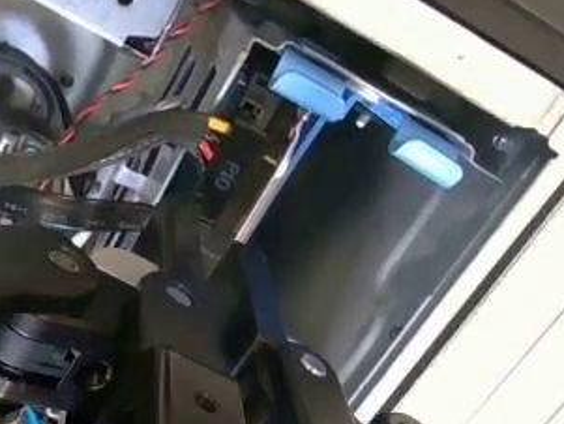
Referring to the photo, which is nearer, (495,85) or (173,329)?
(173,329)

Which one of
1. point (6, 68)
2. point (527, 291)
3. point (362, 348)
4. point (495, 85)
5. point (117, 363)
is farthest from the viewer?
point (527, 291)

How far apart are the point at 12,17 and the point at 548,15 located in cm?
21.2

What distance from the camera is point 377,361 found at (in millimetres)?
195

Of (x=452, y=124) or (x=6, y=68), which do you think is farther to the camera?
(x=6, y=68)

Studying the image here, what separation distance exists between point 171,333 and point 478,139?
0.096 meters

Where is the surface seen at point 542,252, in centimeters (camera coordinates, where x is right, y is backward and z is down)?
(12.1, -36.8, 2.0)

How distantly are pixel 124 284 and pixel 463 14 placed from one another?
84 mm

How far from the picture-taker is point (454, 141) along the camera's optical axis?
0.178 meters

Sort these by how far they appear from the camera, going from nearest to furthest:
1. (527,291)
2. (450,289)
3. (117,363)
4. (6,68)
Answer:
1. (117,363)
2. (450,289)
3. (6,68)
4. (527,291)

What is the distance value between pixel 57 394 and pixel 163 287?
2.5 cm

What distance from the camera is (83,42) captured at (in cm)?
29.9

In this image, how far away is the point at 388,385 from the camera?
18.8cm

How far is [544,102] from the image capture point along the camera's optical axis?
0.531ft

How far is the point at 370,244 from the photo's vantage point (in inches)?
9.22

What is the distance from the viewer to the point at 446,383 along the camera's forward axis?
39.0cm

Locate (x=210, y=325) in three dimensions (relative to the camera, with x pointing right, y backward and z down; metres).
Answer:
(-0.011, -0.117, 0.018)

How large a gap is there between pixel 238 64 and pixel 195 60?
5.3 centimetres

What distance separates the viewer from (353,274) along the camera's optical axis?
0.234 meters

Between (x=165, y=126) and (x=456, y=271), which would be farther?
(x=456, y=271)

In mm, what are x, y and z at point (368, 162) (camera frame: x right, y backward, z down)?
(28, -262, -16)

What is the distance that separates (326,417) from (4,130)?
228 mm

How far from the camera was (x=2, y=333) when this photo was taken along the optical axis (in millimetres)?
99
